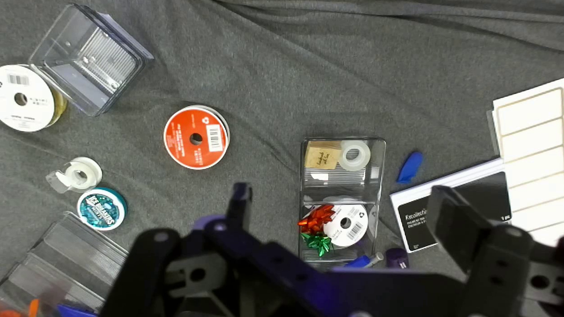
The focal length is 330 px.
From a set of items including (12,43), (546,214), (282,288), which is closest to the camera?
(282,288)

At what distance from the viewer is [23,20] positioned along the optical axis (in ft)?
1.588

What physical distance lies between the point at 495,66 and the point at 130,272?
1.962 feet

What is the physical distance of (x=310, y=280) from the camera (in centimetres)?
8.3

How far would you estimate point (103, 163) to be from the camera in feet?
1.838

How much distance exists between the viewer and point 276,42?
1.651ft

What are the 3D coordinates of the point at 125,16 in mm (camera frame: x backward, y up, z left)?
(-489, 209, 230)

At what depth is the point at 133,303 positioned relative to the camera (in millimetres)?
80

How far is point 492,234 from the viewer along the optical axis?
0.115 meters

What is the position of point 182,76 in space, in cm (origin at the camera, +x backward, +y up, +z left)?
(-51.8, 12.8, 15.5)

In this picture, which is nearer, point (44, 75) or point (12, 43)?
point (44, 75)

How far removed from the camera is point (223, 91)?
20.74 inches

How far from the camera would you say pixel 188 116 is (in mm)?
516

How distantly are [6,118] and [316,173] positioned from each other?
495 millimetres

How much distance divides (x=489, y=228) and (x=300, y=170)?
1.459 feet

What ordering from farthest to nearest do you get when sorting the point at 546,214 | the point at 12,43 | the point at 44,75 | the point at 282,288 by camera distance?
the point at 546,214 → the point at 12,43 → the point at 44,75 → the point at 282,288

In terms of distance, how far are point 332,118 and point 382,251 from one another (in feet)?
0.898

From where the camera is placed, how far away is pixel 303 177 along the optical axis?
0.568 m

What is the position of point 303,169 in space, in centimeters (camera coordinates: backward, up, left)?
(-56.2, -1.9, -3.6)

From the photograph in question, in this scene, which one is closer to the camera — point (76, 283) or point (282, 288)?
point (282, 288)

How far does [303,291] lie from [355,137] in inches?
19.34

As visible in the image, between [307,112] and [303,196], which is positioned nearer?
[307,112]

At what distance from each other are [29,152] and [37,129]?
5.9cm
